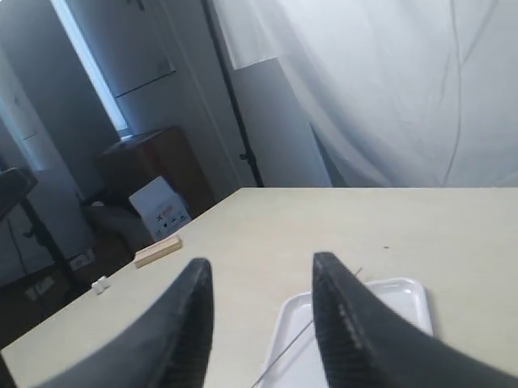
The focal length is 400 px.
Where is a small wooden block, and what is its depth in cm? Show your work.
Pixel: (171, 244)
Edges: (133, 262), (180, 240)
Span in pixels = √((180 - 133)² + (262 - 240)²) = 52 px
Physical span ≈ 12.1 cm
Depth = focal length × physical span / span in pixels = 400 × 12.1 / 52 = 93.1 cm
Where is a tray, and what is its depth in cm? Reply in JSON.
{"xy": [299, 369], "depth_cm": 46.8}
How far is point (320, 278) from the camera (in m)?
0.102
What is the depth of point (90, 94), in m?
2.396
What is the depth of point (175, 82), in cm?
212.5
